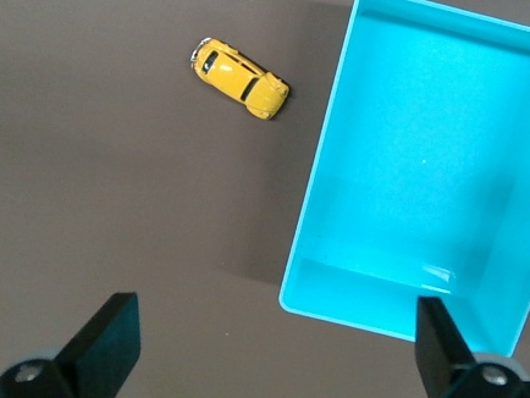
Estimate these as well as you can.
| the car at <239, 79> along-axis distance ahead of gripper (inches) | 13.7 |
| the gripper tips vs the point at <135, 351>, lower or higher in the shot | higher |
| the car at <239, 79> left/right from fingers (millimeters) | left 63 |
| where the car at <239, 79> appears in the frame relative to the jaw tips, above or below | above |
